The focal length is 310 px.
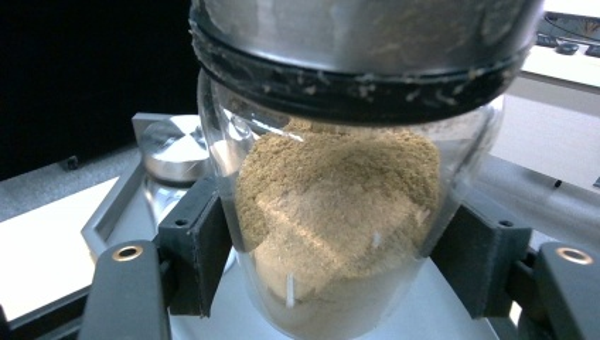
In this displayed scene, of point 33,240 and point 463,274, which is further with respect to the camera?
point 33,240

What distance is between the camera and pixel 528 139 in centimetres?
115.9

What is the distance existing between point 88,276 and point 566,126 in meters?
1.407

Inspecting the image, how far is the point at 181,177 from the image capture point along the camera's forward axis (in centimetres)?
17.7

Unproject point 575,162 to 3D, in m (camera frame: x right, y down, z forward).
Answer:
(0.981, -0.027, 1.087)

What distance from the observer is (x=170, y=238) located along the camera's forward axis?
0.070 m

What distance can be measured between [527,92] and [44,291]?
141.5 centimetres

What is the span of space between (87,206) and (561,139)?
1413mm

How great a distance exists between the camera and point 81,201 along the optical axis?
440 mm

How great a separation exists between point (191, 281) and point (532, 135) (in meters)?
1.410

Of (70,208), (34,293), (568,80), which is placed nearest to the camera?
(34,293)

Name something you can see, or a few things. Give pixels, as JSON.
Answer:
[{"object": "brown-powder jar", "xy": [340, 199]}]

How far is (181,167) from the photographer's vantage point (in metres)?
0.175

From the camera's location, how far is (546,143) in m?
1.125

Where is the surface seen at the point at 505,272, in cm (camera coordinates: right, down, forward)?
(4.9, 2.4, 7.2)

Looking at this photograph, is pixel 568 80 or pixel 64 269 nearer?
pixel 64 269

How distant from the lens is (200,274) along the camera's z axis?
0.240 ft

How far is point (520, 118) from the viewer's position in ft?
3.794
